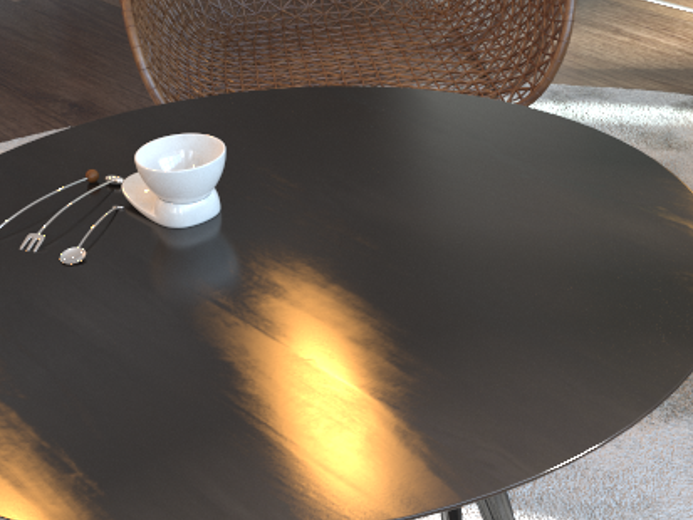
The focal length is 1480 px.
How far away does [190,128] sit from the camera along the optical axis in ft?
5.56

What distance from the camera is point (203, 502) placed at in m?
1.08

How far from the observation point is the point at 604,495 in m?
1.80

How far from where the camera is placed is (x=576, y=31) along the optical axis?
322 cm

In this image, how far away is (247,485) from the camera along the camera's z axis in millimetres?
1093

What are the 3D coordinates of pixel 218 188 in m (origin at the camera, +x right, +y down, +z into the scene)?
(-0.13, -0.07, 1.55)

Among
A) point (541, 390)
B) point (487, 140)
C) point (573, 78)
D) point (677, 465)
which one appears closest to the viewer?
point (541, 390)

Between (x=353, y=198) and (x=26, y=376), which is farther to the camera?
(x=353, y=198)

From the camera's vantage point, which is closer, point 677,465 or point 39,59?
point 677,465

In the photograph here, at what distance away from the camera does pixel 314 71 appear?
2.60 meters

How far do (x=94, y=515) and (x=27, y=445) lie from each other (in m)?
0.11

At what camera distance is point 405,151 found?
1596 millimetres

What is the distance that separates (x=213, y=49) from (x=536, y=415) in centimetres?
168

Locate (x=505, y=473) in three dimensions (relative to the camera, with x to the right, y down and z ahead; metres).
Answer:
(0.12, 0.16, 1.09)

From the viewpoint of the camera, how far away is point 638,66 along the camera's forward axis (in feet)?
9.90

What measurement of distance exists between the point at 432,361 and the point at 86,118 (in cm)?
190

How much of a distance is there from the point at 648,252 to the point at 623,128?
1.40 m

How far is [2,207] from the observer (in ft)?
5.06

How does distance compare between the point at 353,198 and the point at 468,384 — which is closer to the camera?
the point at 468,384

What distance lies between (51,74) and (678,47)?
4.37 feet

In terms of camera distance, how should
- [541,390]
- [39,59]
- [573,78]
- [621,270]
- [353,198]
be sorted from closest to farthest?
[541,390] → [621,270] → [353,198] → [573,78] → [39,59]

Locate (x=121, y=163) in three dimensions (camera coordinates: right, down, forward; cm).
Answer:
(-25, -11, 162)

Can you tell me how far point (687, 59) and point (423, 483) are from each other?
2.12 metres
